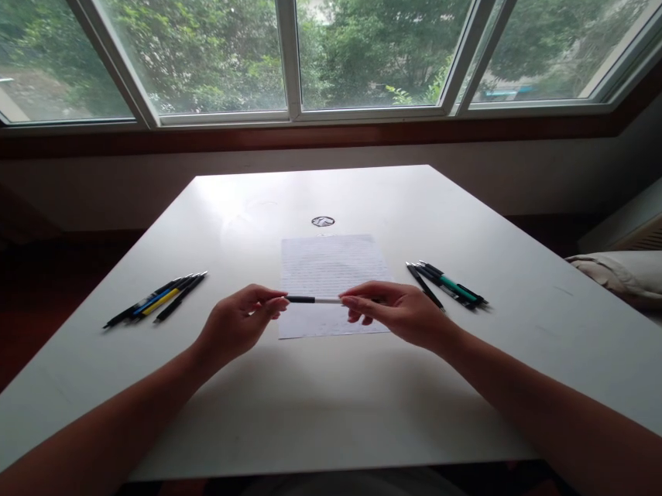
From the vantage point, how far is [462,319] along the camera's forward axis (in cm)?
38.8

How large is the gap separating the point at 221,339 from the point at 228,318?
0.104 feet

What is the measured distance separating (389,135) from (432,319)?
1504 millimetres

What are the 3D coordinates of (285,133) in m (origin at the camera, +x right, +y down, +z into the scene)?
(-0.249, -0.815, 1.309)

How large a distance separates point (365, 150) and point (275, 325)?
1548 mm

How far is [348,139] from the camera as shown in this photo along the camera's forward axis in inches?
56.11

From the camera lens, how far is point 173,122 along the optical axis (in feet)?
3.776

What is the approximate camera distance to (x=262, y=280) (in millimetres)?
451

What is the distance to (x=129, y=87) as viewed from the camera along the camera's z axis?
971 millimetres

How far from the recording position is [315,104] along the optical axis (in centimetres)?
661.7

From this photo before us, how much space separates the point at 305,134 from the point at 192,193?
0.843 m

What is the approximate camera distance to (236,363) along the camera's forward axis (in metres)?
0.325

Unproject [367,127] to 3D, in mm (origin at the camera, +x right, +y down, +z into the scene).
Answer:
(184, -840, 1329)

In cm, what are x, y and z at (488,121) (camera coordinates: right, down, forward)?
(78.2, -83.7, 132.0)

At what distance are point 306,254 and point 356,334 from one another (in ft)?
0.767

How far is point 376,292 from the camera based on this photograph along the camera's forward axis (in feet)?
0.959

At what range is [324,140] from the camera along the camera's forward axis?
4.584ft
